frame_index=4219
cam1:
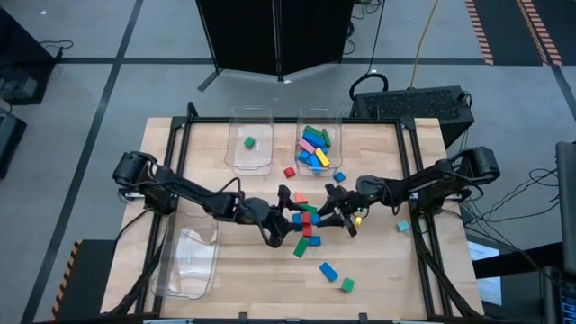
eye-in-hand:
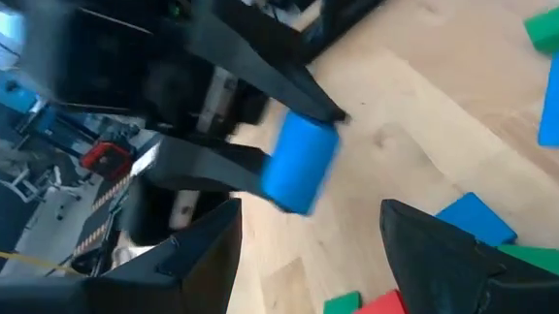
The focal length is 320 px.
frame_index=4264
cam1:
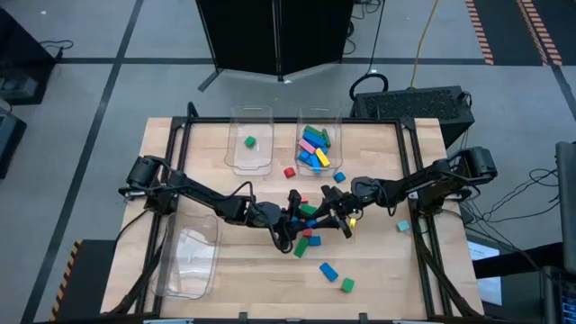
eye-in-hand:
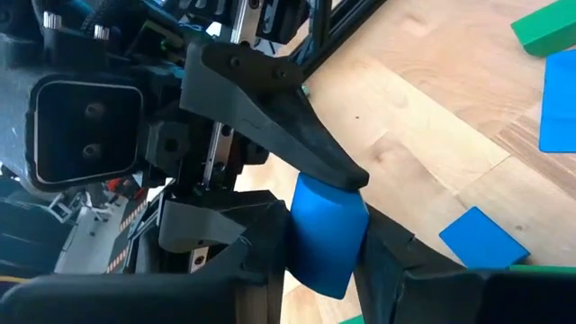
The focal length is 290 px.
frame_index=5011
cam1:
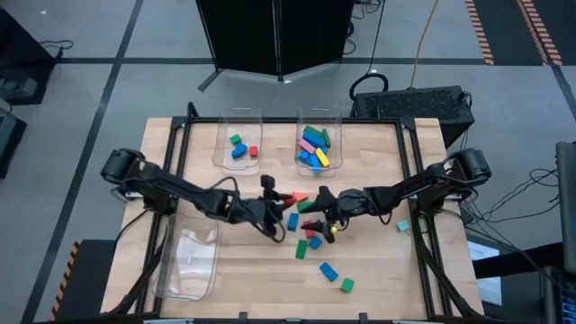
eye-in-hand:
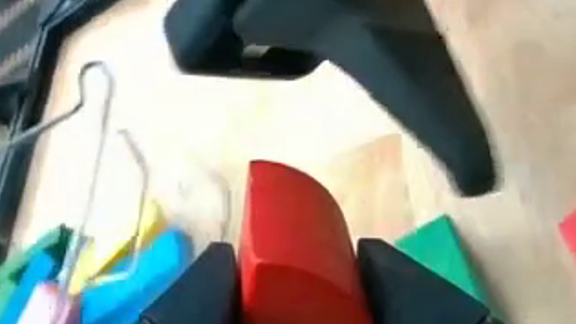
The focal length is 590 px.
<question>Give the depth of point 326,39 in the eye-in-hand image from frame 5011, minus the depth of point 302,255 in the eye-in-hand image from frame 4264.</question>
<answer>75 millimetres</answer>
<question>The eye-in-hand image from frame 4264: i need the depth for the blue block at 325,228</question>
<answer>83 millimetres</answer>
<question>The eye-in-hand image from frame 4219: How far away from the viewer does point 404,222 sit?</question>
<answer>91 millimetres</answer>
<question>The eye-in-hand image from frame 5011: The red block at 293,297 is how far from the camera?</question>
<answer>84 millimetres</answer>
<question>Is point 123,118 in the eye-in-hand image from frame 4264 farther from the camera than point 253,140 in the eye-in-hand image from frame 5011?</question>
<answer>No</answer>
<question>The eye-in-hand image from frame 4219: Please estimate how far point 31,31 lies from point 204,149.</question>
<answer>90 millimetres</answer>
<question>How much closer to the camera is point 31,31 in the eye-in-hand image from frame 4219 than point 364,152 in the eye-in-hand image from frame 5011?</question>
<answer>174 millimetres</answer>
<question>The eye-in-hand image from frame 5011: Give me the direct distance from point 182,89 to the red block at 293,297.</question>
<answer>376 millimetres</answer>
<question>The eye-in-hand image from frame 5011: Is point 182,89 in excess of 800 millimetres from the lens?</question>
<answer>No</answer>
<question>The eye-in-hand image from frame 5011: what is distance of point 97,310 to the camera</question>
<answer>321 millimetres</answer>
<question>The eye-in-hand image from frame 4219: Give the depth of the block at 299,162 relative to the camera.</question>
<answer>105 millimetres</answer>
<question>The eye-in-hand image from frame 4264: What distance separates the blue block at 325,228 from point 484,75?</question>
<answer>245 millimetres</answer>
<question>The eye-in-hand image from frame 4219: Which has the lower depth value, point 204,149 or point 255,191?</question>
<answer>Point 255,191</answer>
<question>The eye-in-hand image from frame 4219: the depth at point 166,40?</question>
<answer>162 millimetres</answer>
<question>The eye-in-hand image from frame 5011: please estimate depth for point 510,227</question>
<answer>250 millimetres</answer>
